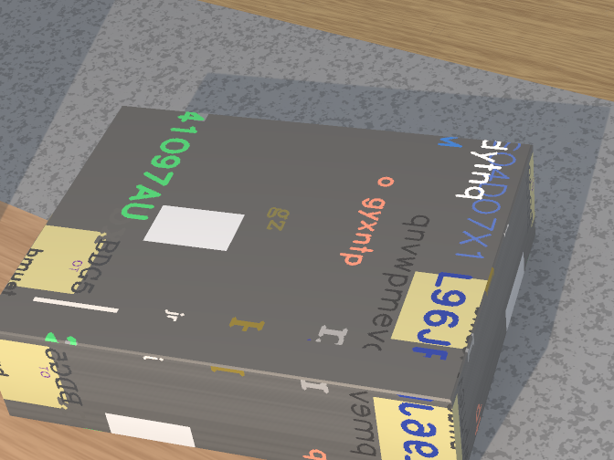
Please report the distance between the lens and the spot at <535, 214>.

69 cm.

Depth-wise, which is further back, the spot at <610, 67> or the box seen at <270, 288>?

The spot at <610, 67>.

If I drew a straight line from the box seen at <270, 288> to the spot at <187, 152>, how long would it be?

10 cm.

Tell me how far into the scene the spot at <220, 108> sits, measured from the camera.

79 cm.

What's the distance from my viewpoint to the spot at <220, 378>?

57 cm.

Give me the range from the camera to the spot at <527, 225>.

66 cm.

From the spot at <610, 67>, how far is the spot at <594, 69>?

2 cm.

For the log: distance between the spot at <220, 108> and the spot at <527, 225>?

20 cm.

